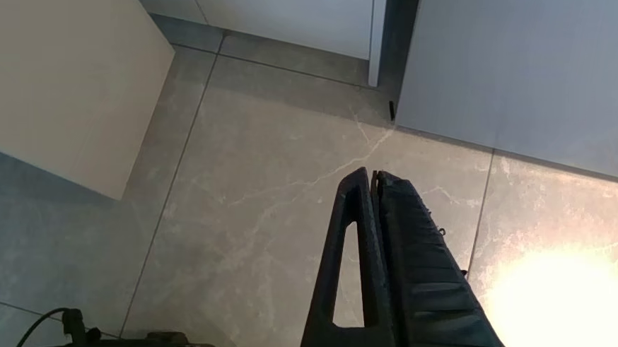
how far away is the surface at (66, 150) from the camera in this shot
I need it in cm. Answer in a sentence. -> Looking through the camera, the surface at (66, 150) is about 67.2cm away.
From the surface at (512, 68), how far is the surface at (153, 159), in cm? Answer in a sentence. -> The distance separating the surface at (512, 68) and the surface at (153, 159) is roughly 66.4cm.
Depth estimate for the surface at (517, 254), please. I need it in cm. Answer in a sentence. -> The camera sees the surface at (517, 254) at a depth of 79.8cm.
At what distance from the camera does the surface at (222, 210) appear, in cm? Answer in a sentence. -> The range from the camera to the surface at (222, 210) is 87.6cm.
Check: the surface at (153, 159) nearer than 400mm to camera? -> no
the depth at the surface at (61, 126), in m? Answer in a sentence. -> From where the picture was taken, the surface at (61, 126) is about 0.652m away.
